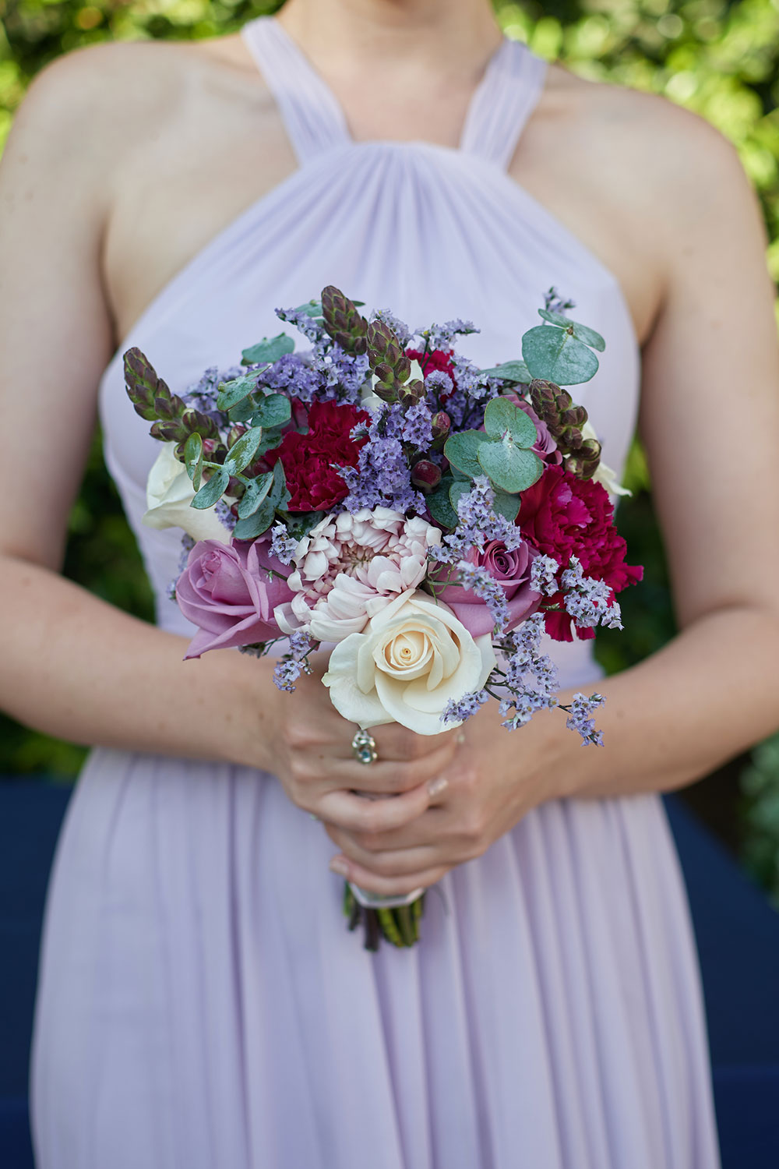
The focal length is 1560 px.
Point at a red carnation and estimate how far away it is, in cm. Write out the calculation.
Pixel: (575, 533)
Edges: (554, 465), (593, 633)
Size in the image = √((593 − 554)² + (633 − 465)²) = 172 px
Physical size ≈ 8.2 cm
Distance from the camera = focal length × physical size / size in the image = 1560 × 8.2 / 172 = 74.4 cm
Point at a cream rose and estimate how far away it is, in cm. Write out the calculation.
Pixel: (407, 665)
Edges: (331, 693), (489, 636)
Size in the image = √((489 − 331)² + (693 − 636)²) = 168 px
Physical size ≈ 7.9 cm
Distance from the camera = focal length × physical size / size in the image = 1560 × 7.9 / 168 = 73.4 cm
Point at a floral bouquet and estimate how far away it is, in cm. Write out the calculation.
Pixel: (391, 520)
Edges: (130, 352), (597, 731)
Size in the image = √((597 − 130)² + (731 − 352)²) = 601 px
Physical size ≈ 28.6 cm
Distance from the camera = focal length × physical size / size in the image = 1560 × 28.6 / 601 = 74.2 cm
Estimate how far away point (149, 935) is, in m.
1.018
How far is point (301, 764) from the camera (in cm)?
89.3
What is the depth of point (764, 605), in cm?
106.7
